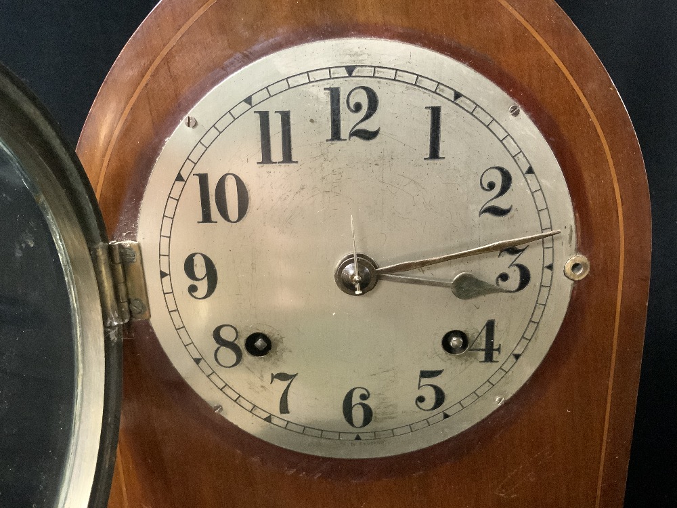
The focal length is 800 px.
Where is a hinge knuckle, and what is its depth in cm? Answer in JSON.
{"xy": [121, 282], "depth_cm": 29.2}
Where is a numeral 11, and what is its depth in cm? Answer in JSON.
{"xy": [267, 137], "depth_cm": 28.2}
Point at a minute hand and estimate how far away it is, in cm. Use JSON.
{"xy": [463, 254], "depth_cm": 28.6}
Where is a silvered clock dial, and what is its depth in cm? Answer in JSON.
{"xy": [358, 248], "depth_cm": 29.1}
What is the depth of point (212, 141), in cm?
28.4
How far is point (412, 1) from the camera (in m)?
0.274
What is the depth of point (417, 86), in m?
0.278
